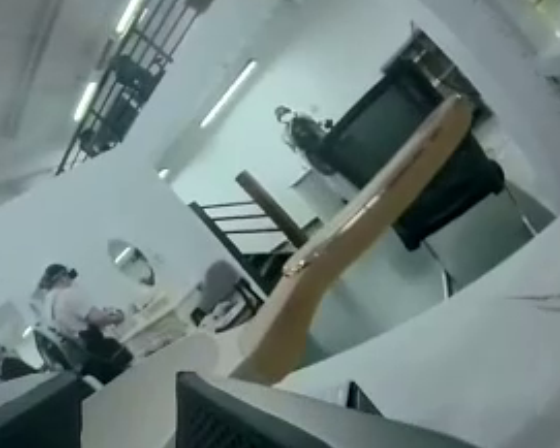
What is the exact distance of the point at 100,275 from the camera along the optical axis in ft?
9.063

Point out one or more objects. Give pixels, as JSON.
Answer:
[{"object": "handle", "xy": [366, 228]}]

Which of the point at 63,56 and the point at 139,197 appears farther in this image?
the point at 63,56

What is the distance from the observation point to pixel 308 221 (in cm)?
454.9

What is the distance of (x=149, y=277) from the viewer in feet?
8.617

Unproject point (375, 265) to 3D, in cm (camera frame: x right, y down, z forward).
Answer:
(77.6, 32.7, 271.8)

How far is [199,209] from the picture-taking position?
249.3 cm

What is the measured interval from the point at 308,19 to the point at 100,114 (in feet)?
10.752

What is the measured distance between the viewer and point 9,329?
3402 millimetres

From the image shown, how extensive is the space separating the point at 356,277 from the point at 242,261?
956mm

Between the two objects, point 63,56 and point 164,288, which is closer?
point 164,288

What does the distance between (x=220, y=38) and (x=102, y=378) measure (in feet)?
12.015

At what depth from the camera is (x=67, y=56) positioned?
470.7cm

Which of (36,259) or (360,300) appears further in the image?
(36,259)

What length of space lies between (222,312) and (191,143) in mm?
3192

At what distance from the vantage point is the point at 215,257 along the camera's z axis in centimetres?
242.7

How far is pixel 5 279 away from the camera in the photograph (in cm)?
324.9

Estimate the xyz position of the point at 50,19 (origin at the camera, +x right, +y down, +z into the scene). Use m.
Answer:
(-3.567, -3.684, 3.776)
